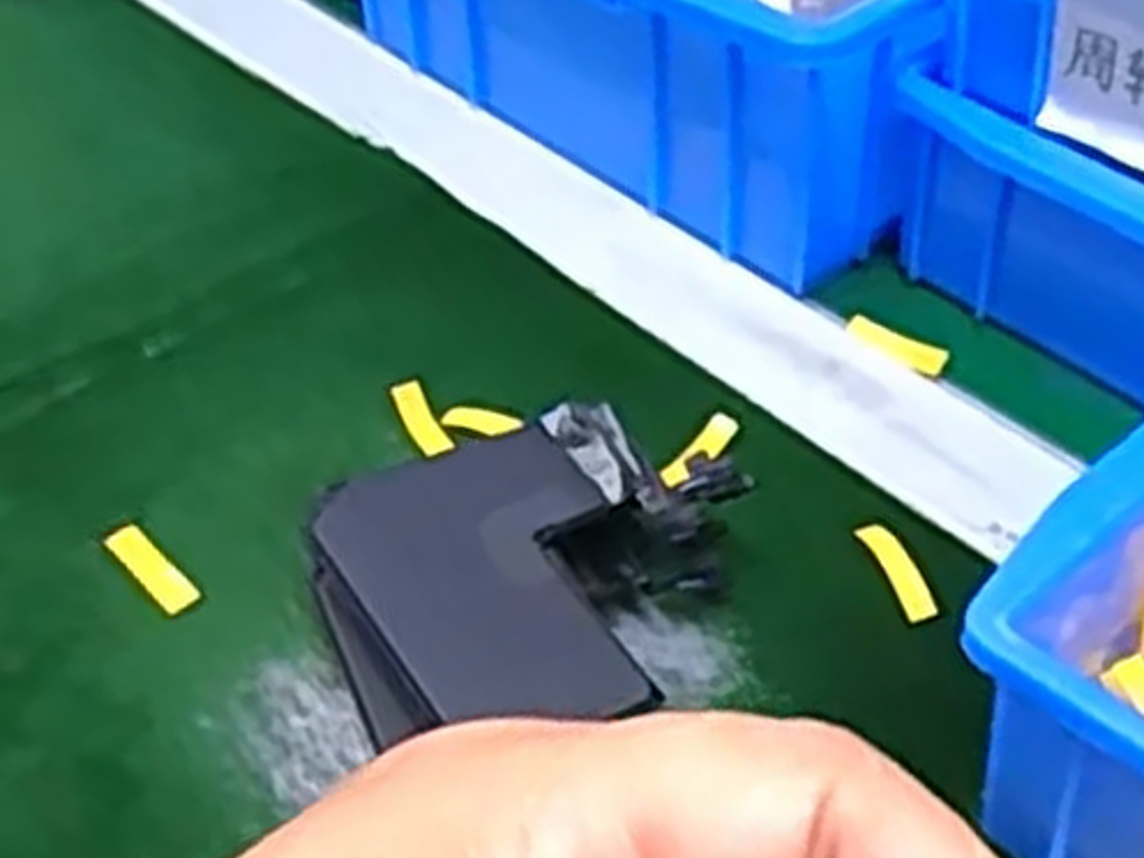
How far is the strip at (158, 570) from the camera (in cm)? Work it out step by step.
Edge pixels: (113, 529), (190, 610)
True size ≈ 2.5 cm
Apparent size = √((190 − 113)² + (610 − 529)²) = 112 px
Focal length ≈ 1680 px
Distance from the camera = focal length × true size / apparent size = 1680 × 2.5 / 112 = 37.5 cm
